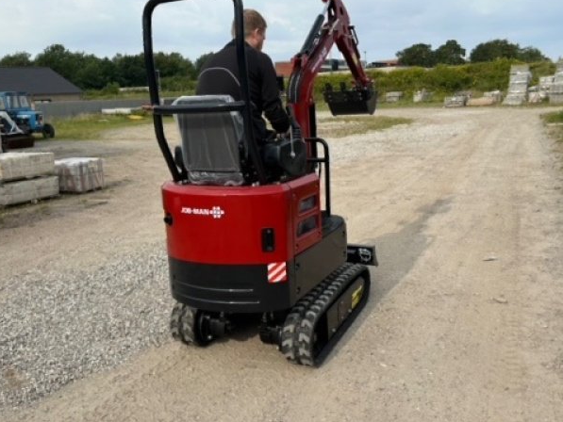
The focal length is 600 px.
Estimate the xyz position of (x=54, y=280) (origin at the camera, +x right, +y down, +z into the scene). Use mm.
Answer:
(-2637, 803, 6984)

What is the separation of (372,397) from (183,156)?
7.01 feet

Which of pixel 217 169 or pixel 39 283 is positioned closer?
pixel 217 169

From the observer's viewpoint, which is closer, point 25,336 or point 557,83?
point 25,336

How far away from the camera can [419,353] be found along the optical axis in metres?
4.74

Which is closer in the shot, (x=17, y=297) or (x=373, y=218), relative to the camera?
(x=17, y=297)

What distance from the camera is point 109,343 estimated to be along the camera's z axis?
5.13 meters

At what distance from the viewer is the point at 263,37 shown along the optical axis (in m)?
4.61

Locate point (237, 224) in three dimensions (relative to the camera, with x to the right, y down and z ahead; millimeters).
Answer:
(-302, 93, 4107)

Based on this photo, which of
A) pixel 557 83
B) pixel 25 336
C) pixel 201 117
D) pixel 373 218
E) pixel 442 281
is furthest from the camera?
pixel 557 83

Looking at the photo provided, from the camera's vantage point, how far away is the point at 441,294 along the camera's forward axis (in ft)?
19.6

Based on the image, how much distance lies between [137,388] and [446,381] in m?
2.22

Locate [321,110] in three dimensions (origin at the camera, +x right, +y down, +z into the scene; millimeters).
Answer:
(2534, -6433, 38659)

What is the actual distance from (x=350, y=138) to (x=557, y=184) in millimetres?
10631

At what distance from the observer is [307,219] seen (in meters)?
4.59

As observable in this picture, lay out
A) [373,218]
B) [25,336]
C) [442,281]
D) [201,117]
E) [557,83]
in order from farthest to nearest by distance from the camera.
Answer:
[557,83] > [373,218] > [442,281] > [25,336] > [201,117]

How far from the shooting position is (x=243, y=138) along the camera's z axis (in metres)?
4.08

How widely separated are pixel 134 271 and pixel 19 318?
1.55 metres

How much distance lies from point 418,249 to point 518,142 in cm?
1187

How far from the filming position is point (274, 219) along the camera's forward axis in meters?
4.11

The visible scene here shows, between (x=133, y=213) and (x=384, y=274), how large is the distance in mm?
5644

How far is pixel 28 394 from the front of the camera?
4.34m

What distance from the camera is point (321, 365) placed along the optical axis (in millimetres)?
4569
